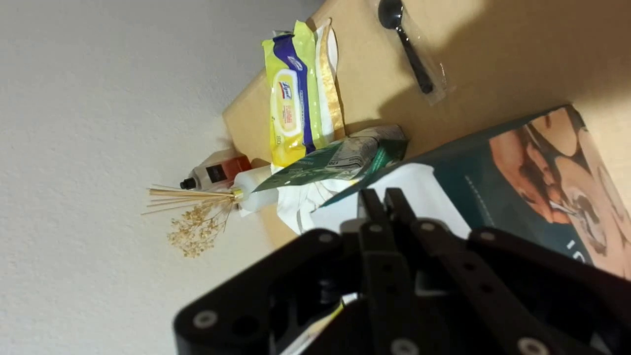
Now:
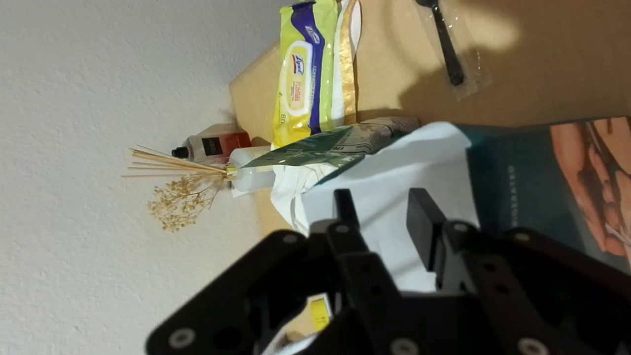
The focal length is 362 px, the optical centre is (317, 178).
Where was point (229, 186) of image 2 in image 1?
[237, 207]
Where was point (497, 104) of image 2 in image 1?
[464, 106]
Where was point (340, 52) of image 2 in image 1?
[322, 76]
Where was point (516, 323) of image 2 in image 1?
on the gripper
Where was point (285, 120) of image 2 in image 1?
[281, 141]
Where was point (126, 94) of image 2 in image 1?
[131, 138]
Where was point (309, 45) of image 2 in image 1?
[293, 72]
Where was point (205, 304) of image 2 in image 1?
on the gripper
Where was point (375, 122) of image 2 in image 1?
[362, 134]
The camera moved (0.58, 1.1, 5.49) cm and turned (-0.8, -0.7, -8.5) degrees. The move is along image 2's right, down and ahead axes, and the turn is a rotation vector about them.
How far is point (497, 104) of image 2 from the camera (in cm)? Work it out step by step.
In image 1: (464, 106)
Lens distortion: small
With the camera's turn undone = (464, 106) rotated by (0.8, 0.7, 8.5) degrees = (479, 123)
Parallax in y = 123 - 104 = 19 px
Pixels from centre = 123 - 178 = -55 px
Depth = (focal length * move down - pixels from centre * move ahead) / parallax = (362 * 1.1 - (-55) * 5.49) / 19 = (398.2 - (-301.95)) / 19 = 700.15 / 19 = 36.9 cm
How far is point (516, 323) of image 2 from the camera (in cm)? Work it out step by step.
In image 1: it moves with the camera, so can't triangulate
Depth ~ 7.5 cm
